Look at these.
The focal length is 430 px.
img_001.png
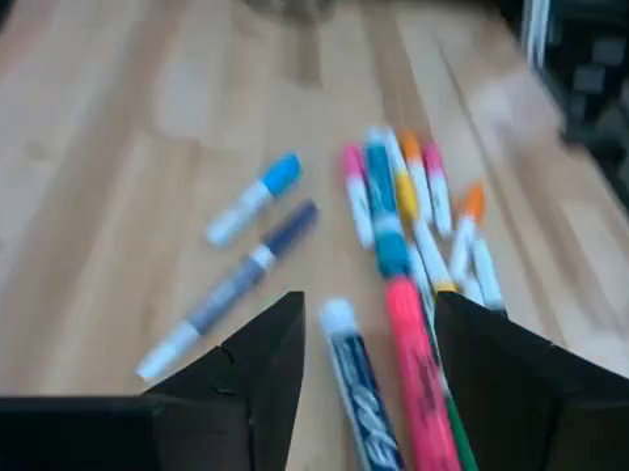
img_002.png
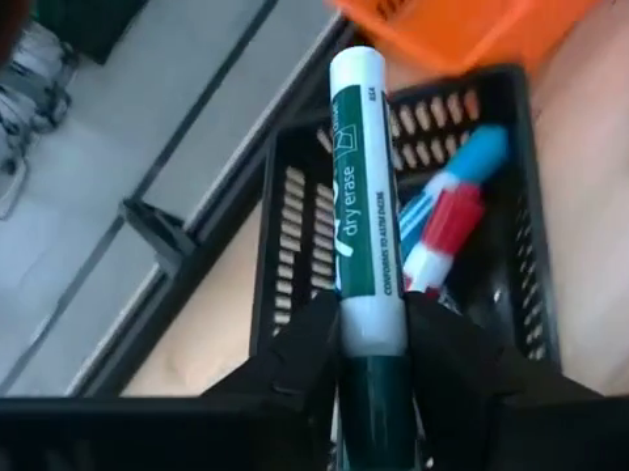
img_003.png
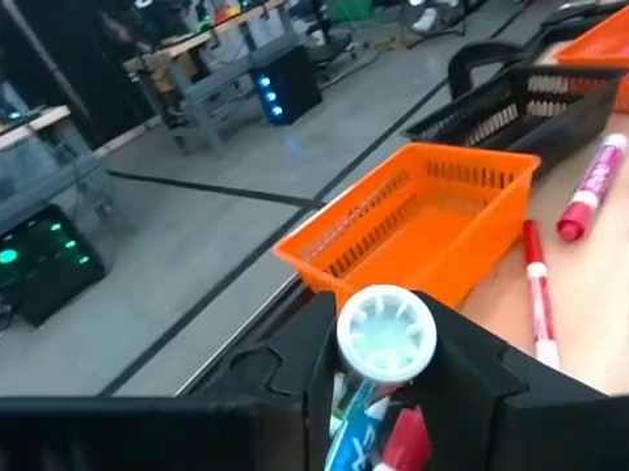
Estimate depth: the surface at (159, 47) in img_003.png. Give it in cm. 344.8
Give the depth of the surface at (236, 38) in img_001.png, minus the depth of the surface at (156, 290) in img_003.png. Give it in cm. -175.3
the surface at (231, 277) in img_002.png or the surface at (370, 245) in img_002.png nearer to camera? surface at (370, 245) in img_002.png
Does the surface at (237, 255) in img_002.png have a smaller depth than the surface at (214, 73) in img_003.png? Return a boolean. True
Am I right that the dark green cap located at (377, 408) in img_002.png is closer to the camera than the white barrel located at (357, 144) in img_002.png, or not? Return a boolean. True
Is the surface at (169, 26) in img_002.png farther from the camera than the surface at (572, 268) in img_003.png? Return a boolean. True
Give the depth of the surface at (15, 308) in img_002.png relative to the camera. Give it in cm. 208.3
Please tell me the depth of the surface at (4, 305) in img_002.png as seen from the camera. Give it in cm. 214.7
